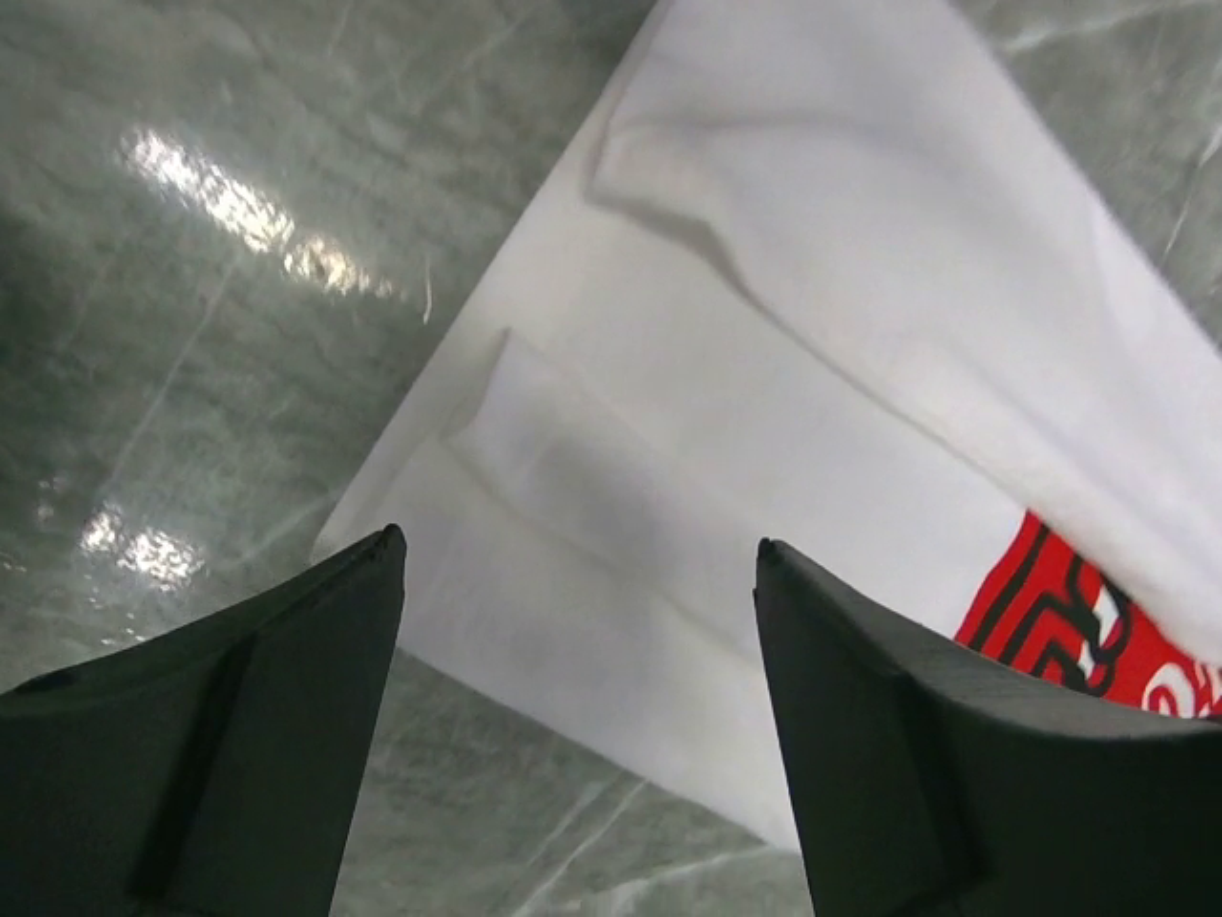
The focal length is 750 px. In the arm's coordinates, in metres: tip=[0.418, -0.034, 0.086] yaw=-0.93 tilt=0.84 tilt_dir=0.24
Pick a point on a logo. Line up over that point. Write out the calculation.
Logo: pixel (1045, 616)
Spot straight below the gripper: (492, 495)
Error right in the image ~ 0.226 m
Error up in the image ~ -0.061 m
Image right, in the arm's axes = (cos(yaw), sin(yaw)) = (cos(-0.93), sin(-0.93)) = (0.598, -0.802)
Image up, in the arm's axes = (-sin(yaw), cos(yaw)) = (0.802, 0.598)
Move = error right * image right + error up * image up = 0.226 * (0.598, -0.802) + (-0.061) * (0.802, 0.598) = (0.086, -0.218) m
Target = tip + move = (0.418, -0.034) + (0.086, -0.218) = (0.504, -0.252) m
Length of the move = sqrt(0.086**2 + (-0.218)**2) = 0.234 m
Already lined up (within 0.02 m)? 0.234 >= 0.02, so no
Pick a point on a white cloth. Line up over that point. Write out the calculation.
White cloth: pixel (659, 402)
Spot straight below the gripper: (492, 495)
Error right in the image ~ 0.051 m
Error up in the image ~ 0.027 m
Image right, in the arm's axes = (cos(yaw), sin(yaw)) = (cos(-0.93), sin(-0.93)) = (0.598, -0.802)
Image up, in the arm's axes = (-sin(yaw), cos(yaw)) = (0.802, 0.598)
Move = error right * image right + error up * image up = 0.051 * (0.598, -0.802) + 0.027 * (0.802, 0.598) = (0.052, -0.025) m
Target = tip + move = (0.418, -0.034) + (0.052, -0.025) = (0.470, -0.059) m
Length of the move = sqrt(0.052**2 + (-0.025)**2) = 0.058 m
Already lined up (within 0.02 m)? 0.058 >= 0.02, so no
